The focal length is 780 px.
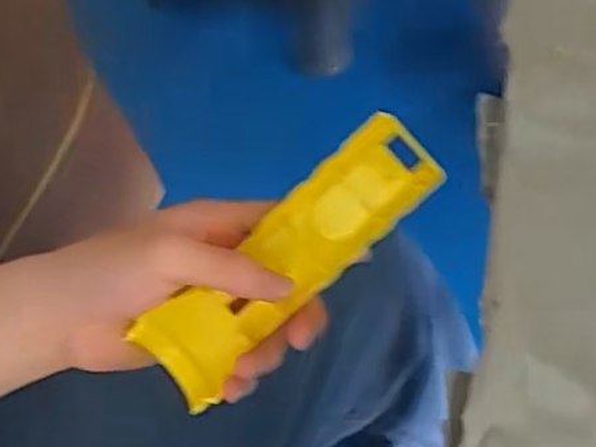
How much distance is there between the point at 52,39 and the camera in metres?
0.747

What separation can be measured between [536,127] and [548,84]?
24mm

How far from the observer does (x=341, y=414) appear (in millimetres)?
640

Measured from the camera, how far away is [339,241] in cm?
37.2

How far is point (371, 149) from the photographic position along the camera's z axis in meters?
0.365

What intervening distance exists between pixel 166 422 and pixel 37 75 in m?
0.393

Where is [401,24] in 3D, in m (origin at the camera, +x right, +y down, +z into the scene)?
(0.169, -0.327, 1.281)

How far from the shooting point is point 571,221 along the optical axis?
0.390m

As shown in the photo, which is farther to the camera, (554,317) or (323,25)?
(323,25)

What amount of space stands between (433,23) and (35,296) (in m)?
1.021

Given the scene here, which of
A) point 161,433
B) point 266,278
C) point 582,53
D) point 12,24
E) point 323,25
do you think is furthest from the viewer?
point 323,25

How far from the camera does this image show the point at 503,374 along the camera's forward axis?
0.360 metres

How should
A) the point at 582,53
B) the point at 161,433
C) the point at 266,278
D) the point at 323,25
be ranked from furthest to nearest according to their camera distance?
the point at 323,25, the point at 161,433, the point at 582,53, the point at 266,278

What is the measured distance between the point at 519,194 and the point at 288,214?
124mm

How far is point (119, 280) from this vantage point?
1.149ft

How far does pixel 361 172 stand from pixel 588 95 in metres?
0.136

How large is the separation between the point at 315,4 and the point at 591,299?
3.223 feet

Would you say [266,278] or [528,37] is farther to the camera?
[528,37]

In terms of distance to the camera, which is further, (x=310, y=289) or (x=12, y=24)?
(x=12, y=24)

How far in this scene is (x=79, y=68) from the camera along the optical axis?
2.574 ft

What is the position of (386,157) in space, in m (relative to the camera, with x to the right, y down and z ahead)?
(0.042, -0.031, 0.368)

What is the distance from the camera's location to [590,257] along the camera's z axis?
0.379 metres

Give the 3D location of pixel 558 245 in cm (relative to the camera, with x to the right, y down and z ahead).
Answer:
(12.9, 1.1, 38.5)
